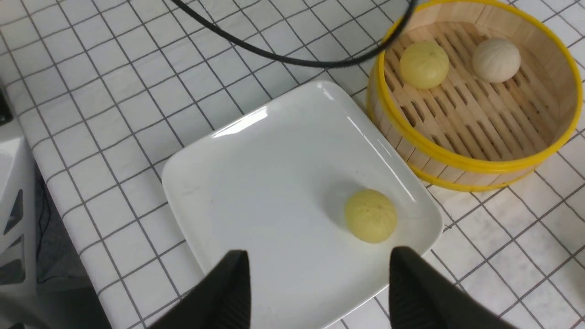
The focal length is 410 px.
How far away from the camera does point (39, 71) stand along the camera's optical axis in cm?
52.6

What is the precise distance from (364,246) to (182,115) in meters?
0.264

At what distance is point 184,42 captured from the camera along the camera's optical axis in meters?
0.547

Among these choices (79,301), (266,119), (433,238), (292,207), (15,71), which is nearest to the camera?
(433,238)

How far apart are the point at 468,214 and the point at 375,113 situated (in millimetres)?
152

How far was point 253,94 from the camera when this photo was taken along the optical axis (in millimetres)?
515

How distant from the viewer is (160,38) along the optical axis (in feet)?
1.803

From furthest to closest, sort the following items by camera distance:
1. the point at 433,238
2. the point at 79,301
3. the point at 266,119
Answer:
the point at 79,301, the point at 266,119, the point at 433,238

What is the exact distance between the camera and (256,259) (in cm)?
42.5

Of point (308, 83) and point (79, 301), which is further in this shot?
point (79, 301)

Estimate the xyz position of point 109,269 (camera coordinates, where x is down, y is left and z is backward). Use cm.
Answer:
(9.9, 19.7, -42.6)

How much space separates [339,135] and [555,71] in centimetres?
25.6

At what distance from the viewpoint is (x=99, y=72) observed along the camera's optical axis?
1.724ft

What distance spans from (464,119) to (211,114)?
0.295m

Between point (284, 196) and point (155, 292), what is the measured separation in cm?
16.3

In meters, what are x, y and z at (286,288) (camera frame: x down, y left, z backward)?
(0.116, 0.015, -0.414)

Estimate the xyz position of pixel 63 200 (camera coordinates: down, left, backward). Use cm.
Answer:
(3.1, 26.0, -45.6)

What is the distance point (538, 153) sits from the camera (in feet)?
1.360

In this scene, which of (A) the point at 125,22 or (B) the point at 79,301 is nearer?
(A) the point at 125,22

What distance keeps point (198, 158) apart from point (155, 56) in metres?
0.170

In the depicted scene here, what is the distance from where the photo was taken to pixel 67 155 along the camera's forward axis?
18.82 inches

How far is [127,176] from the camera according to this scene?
1.535 ft

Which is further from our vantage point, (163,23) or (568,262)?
(163,23)
